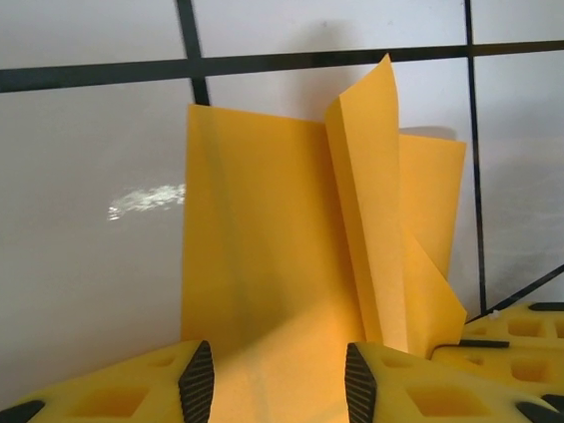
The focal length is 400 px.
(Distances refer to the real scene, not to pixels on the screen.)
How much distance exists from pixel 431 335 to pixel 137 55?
0.395 ft

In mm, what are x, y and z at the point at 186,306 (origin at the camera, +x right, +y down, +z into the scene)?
(-22, 22, 91)

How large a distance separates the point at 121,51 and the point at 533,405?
0.319ft

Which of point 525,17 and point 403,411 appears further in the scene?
point 525,17

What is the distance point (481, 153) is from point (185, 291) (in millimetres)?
117

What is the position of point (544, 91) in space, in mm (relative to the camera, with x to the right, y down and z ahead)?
(108, -50, 164)

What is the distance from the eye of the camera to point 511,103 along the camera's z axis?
0.153 meters

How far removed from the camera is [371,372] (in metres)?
0.073

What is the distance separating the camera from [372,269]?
10.5cm

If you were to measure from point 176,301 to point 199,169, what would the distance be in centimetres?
3.1

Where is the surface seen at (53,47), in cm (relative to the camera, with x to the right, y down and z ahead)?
(-4.3, -3.1, 7.3)

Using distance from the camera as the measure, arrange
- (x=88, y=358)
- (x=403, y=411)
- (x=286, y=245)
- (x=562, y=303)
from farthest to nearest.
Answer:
(x=562, y=303)
(x=286, y=245)
(x=88, y=358)
(x=403, y=411)

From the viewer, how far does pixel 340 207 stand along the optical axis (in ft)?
0.368

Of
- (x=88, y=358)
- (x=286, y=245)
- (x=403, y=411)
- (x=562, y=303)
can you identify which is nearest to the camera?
(x=403, y=411)

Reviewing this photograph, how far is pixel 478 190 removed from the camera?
0.480 feet

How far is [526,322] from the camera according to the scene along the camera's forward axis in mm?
135

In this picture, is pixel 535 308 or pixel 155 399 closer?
pixel 155 399

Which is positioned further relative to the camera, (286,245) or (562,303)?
(562,303)

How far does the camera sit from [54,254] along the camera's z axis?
2.98 inches

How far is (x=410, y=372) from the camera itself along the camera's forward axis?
2.87 inches

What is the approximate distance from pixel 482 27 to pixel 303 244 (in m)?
0.103

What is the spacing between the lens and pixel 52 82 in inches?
2.87
